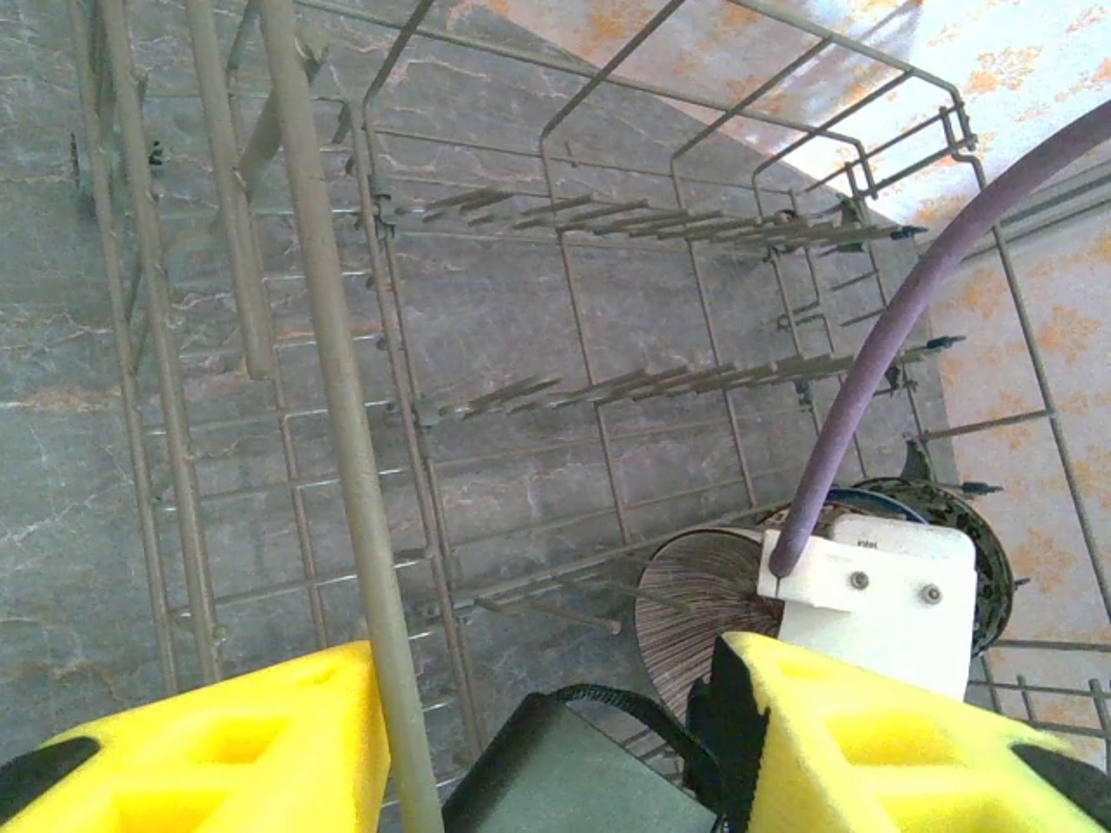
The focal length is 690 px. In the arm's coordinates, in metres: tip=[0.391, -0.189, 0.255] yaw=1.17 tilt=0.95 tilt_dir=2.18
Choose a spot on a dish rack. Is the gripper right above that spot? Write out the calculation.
Dish rack: at (426, 233)
Spot straight below the gripper: (214, 650)
Error right in the image ≈ 0.080 m
Error up in the image ≈ 0.222 m
Image right, in the arm's axes = (cos(yaw), sin(yaw)) = (cos(1.17), sin(1.17)) = (0.390, 0.921)
Image up, in the arm's axes = (-sin(yaw), cos(yaw)) = (-0.921, 0.390)
Move = error right · image right + error up · image up = 0.080 · (0.390, 0.921) + 0.222 · (-0.921, 0.390) = (-0.173, 0.160) m
New position = tip + move = (0.391, -0.189) + (-0.173, 0.160) = (0.218, -0.029) m
Length of the move = √((-0.173)² + 0.160²) = 0.236 m
Lined up (within 0.02 m)? 0.236 ≥ 0.02, so no
